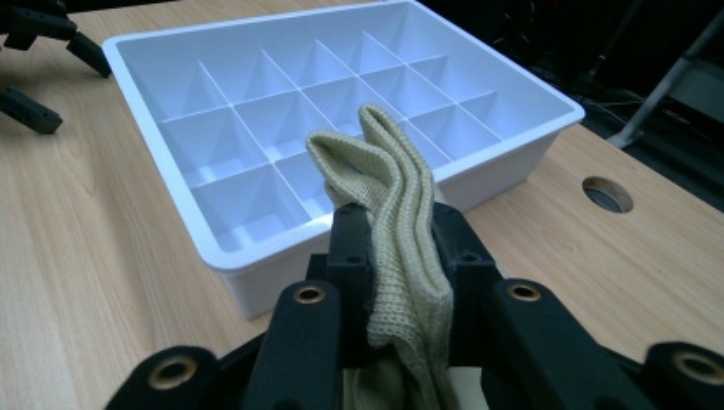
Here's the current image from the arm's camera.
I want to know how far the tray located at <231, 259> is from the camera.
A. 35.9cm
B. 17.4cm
B
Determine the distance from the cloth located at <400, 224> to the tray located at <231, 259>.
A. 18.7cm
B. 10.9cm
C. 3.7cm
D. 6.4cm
B
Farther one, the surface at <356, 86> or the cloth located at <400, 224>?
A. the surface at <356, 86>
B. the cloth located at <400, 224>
A
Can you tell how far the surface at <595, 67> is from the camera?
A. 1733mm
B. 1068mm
A
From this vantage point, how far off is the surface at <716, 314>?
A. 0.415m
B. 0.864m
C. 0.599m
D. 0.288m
D
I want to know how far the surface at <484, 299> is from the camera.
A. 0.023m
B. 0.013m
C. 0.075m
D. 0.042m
C
